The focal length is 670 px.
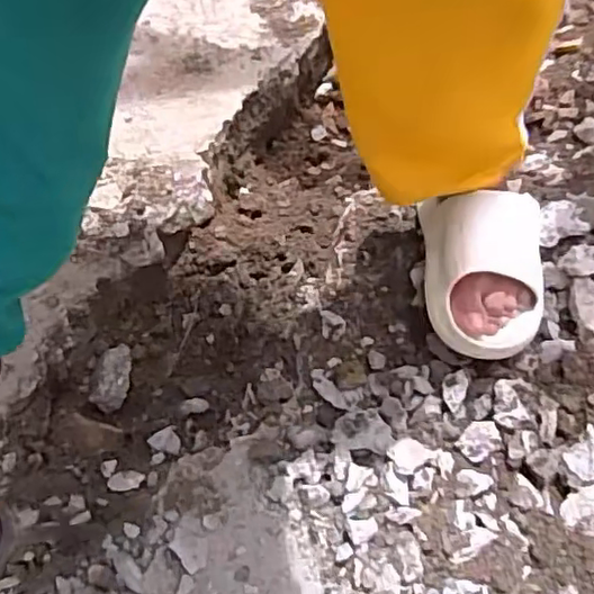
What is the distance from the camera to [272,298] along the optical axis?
78.6cm

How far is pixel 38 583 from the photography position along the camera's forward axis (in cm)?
56.4

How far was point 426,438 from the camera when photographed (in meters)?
0.625

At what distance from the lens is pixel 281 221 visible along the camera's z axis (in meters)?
0.877

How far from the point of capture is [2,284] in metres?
0.323

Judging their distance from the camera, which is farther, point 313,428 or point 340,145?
point 340,145

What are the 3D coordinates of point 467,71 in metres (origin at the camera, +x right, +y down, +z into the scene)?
(0.121, -0.161, 0.510)

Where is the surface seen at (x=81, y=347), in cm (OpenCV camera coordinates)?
(-23.0, 5.4, 69.9)

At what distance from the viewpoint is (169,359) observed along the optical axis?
2.384 feet

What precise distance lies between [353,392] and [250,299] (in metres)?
0.193

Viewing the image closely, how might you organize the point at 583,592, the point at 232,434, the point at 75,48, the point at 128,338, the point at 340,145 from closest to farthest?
the point at 75,48 → the point at 583,592 → the point at 232,434 → the point at 128,338 → the point at 340,145

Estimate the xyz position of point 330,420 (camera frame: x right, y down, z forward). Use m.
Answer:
(0.030, 0.117, 0.630)

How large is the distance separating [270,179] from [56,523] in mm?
548

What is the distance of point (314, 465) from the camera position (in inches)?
23.60

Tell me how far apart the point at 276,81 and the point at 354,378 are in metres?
0.469

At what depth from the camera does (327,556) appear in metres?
0.571

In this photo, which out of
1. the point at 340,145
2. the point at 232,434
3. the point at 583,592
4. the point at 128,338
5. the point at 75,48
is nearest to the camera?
the point at 75,48

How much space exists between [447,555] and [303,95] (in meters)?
0.703

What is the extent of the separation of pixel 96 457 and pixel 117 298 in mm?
185

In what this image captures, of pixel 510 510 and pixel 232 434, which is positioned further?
pixel 232 434

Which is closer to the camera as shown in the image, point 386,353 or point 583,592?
point 583,592

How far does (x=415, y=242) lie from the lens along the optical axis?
30.44 inches

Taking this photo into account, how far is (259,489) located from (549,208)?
426 mm
